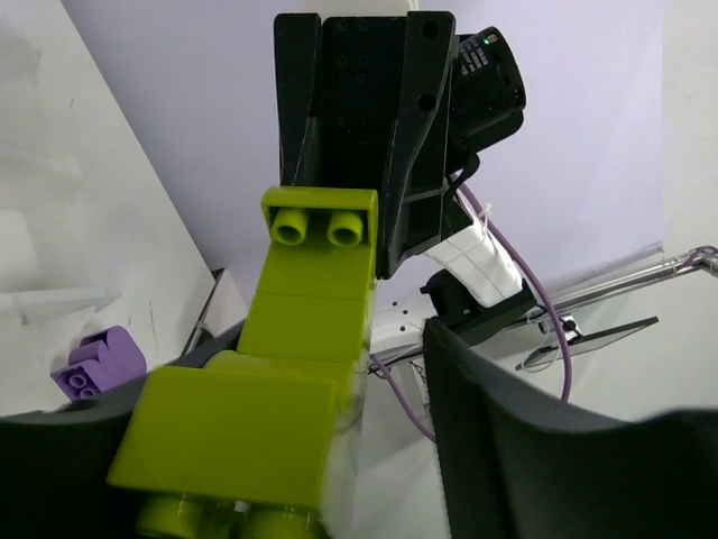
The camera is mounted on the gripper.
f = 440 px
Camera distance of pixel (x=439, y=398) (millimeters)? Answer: 116 millimeters from the camera.
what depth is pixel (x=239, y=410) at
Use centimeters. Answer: Approximately 6.6 centimeters.
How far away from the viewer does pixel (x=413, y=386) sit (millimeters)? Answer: 993 millimeters, roughly.
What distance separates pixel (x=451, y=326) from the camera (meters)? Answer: I'd estimate 0.540 meters.
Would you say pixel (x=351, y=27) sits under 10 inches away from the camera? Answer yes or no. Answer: yes
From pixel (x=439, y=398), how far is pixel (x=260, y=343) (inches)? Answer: It's about 1.9 inches.
